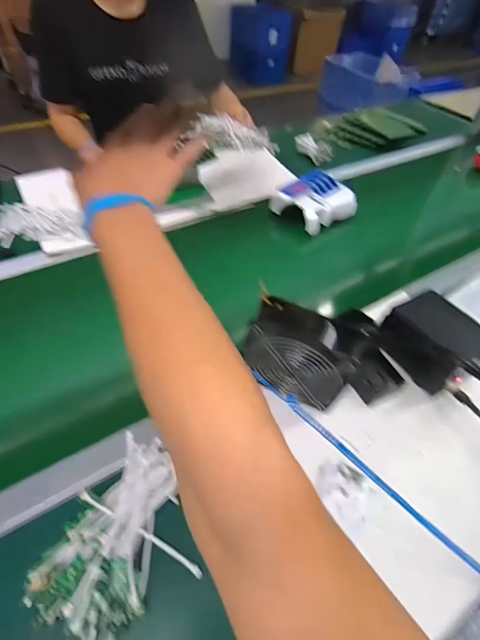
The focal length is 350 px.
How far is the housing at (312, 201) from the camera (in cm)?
84.5
